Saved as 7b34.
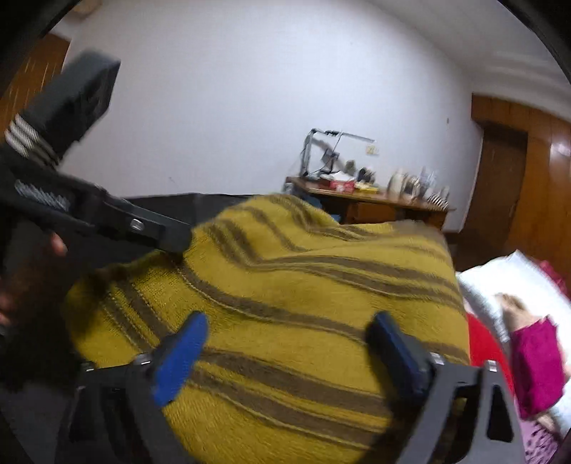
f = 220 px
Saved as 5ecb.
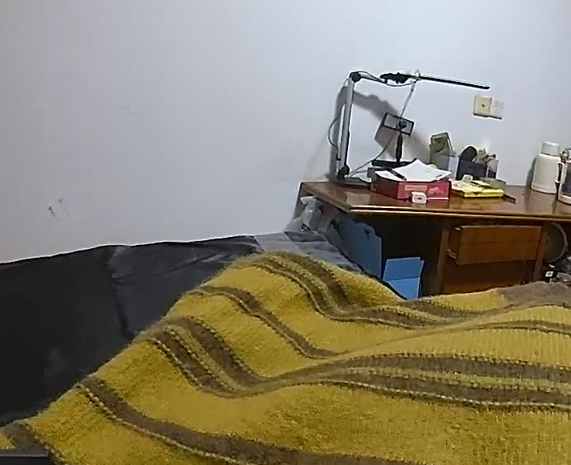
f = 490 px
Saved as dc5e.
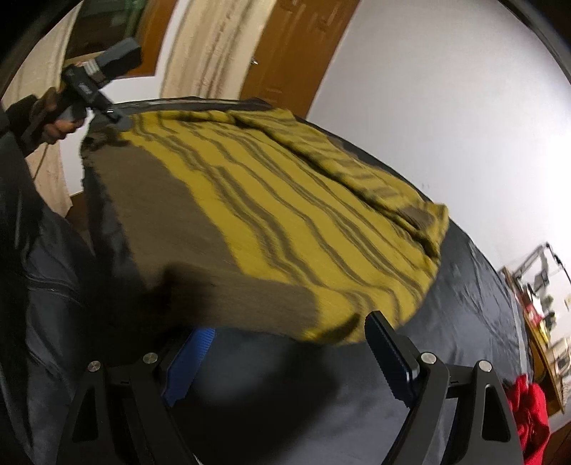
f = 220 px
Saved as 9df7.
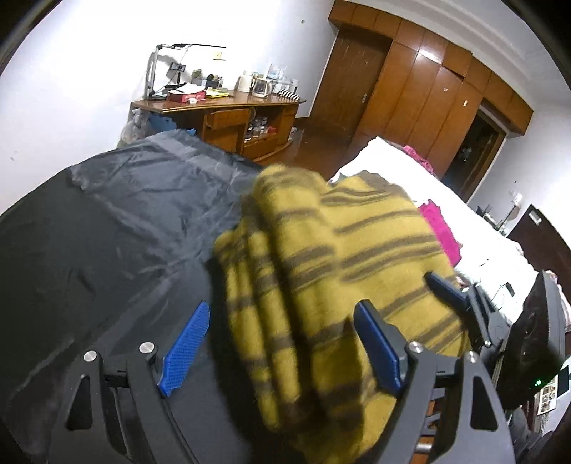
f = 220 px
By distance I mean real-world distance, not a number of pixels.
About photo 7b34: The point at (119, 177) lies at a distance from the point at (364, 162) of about seven feet.
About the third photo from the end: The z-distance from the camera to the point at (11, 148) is five feet.
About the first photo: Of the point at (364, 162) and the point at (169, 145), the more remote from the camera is the point at (364, 162).
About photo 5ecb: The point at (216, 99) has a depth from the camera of six feet.
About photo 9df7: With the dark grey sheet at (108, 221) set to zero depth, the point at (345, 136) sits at ten feet.
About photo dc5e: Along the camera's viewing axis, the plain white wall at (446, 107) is three feet out.
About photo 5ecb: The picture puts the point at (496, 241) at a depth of five feet.
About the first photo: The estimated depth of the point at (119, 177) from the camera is four feet.
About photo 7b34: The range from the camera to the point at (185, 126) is four feet.
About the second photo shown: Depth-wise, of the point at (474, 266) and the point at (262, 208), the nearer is the point at (474, 266).
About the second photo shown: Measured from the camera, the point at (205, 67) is six feet away.
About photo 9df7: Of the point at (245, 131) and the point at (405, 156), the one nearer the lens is the point at (405, 156).
